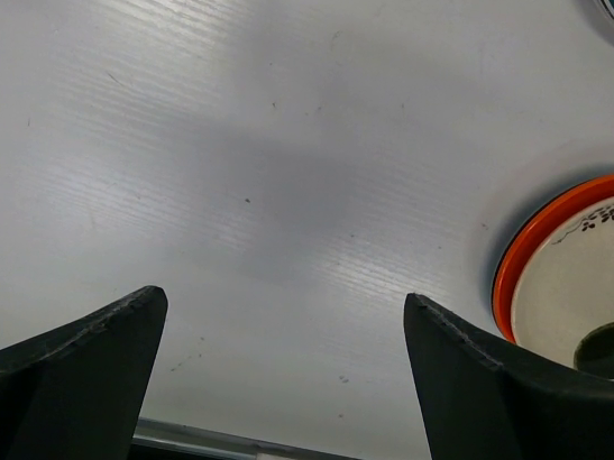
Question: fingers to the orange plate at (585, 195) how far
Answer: The gap is 23.2 centimeters.

